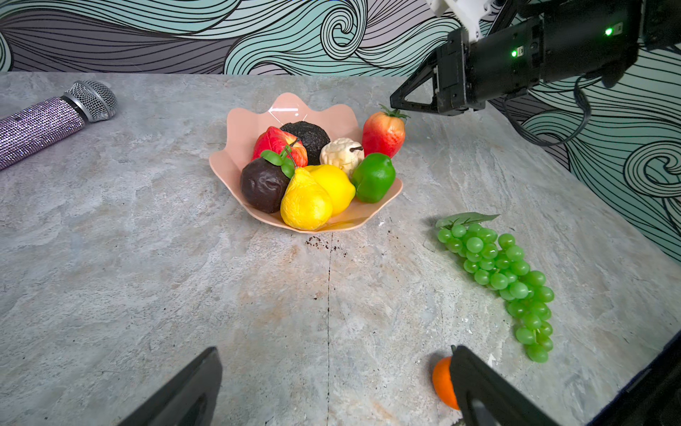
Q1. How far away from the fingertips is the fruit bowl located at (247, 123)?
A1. 0.334 m

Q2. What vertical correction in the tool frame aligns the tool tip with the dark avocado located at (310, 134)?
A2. Up: 0.035 m

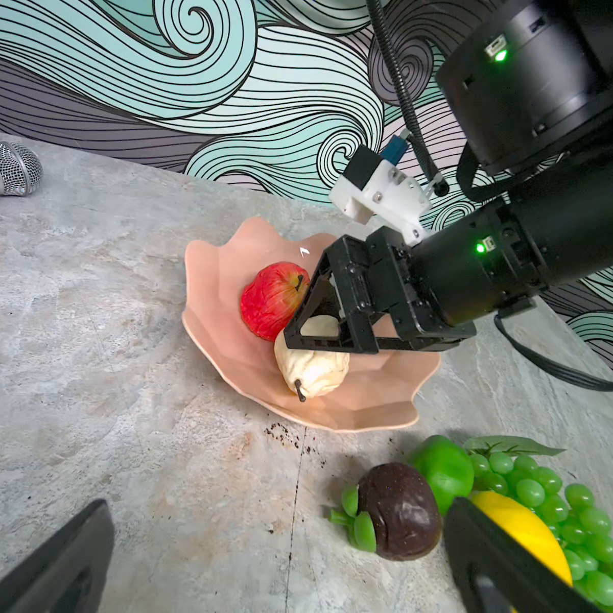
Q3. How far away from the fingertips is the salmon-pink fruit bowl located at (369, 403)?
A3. 0.230 m

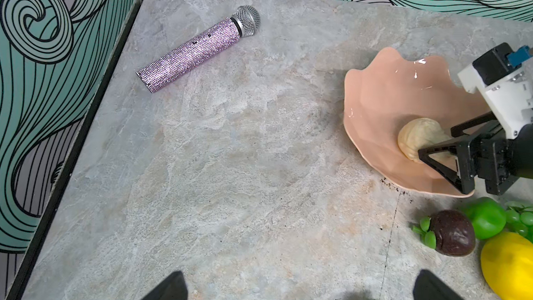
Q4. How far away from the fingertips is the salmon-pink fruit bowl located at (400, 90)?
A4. 0.417 m

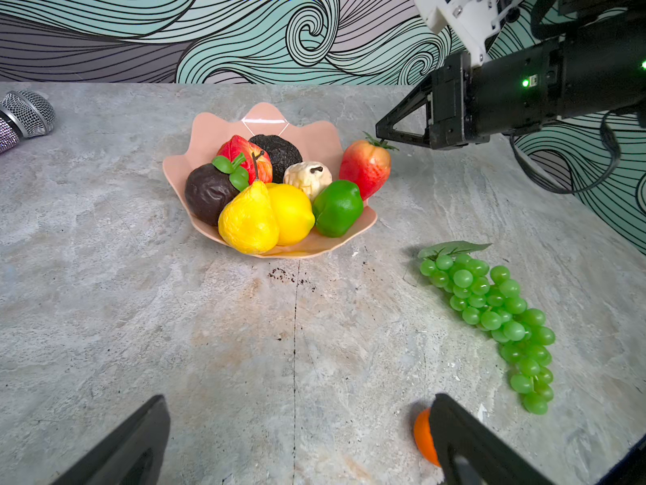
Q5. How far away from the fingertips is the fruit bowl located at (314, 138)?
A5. 0.369 m

